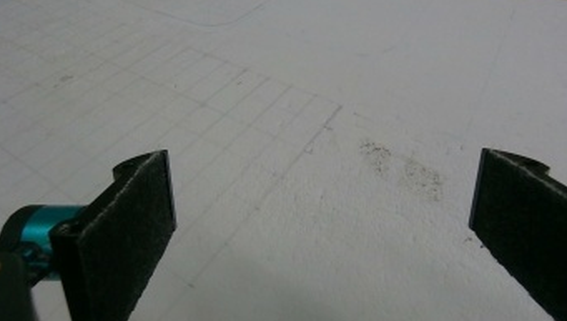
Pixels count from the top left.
**distance camera the bare white mat at 306,80**
around 25.5 cm

**Could you estimate how far the point at 293,215 is from the camera?**
around 17.9 cm

**distance camera the point at 509,155**
around 8.8 cm

**The bare white mat at 306,80 and the point at 350,57: distance?**
around 4.6 cm

**Which has the larger distance to the camera, the point at 557,232 or the point at 350,57?**
the point at 350,57

**closer to camera: the point at 193,147 or the point at 497,276?**
the point at 497,276

**What's the camera depth reading for the point at 448,54?**
around 27.7 cm

**Next, the distance between the point at 448,54 and the point at 293,215.**
around 19.2 cm

